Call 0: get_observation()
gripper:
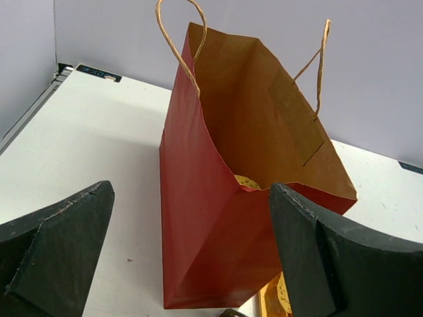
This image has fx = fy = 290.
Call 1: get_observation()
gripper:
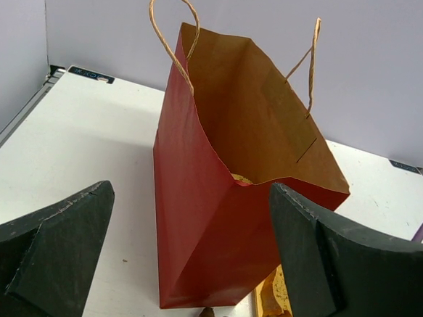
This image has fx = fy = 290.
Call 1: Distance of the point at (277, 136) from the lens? Roughly 37.1 cm
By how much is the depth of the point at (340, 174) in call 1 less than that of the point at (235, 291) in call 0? 9.9 cm
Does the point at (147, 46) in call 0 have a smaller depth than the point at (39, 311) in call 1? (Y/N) N
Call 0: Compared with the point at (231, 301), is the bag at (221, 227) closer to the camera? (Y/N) Y
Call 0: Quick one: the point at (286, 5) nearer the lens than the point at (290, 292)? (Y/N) N
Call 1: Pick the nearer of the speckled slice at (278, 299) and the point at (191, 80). The speckled slice at (278, 299)
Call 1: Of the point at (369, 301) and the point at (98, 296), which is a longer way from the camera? The point at (98, 296)
